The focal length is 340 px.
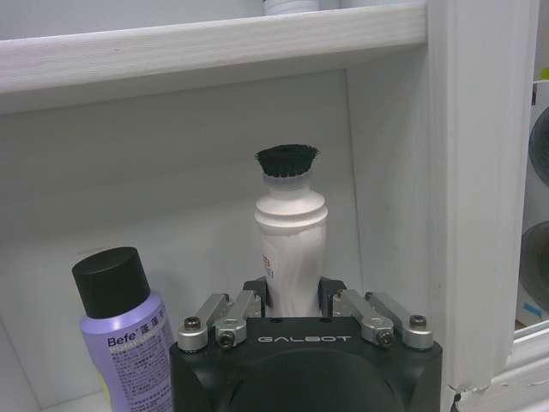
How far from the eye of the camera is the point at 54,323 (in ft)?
0.733

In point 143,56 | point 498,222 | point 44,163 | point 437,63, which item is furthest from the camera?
point 44,163

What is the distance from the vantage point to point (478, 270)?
0.174 metres

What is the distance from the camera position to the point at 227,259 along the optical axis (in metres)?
0.243

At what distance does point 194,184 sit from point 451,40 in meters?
0.161

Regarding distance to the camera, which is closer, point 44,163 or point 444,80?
point 444,80

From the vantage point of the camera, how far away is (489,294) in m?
0.180

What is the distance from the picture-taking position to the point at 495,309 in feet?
0.606

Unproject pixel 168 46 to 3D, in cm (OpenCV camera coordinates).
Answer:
(-4.1, -6.3, 13.0)

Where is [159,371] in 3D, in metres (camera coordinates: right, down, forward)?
(-0.064, 0.089, 0.185)

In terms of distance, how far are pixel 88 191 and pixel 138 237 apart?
41 mm

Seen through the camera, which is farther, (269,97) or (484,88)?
(269,97)

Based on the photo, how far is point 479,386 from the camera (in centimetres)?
19.8

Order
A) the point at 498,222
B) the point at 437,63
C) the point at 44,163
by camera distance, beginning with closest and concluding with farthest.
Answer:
1. the point at 437,63
2. the point at 498,222
3. the point at 44,163

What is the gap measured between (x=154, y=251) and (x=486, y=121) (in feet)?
0.673

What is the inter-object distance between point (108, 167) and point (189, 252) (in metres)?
0.075

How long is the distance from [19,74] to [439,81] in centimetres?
16.9

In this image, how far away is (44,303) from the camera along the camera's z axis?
22.0cm

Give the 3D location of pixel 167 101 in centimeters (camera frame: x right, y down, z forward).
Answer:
(-6.6, -6.7, 20.8)

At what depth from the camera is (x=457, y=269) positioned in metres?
0.171

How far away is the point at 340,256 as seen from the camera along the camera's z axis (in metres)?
0.267

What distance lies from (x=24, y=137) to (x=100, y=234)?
0.231 ft

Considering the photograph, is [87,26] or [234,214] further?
[234,214]
